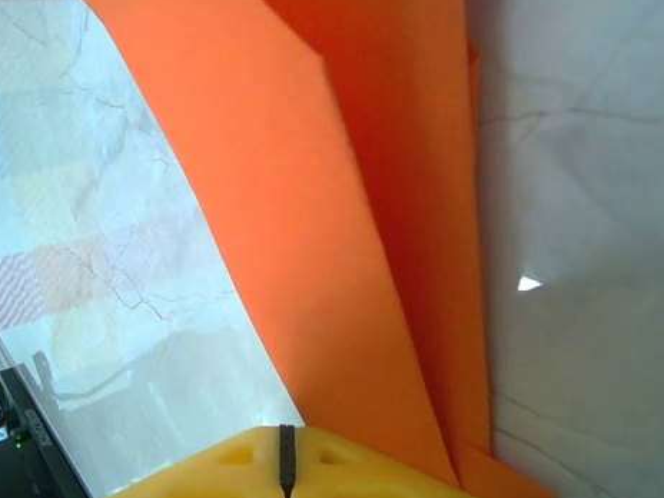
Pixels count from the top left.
which farther the spot at (362, 77) or the spot at (99, 425):
the spot at (99, 425)
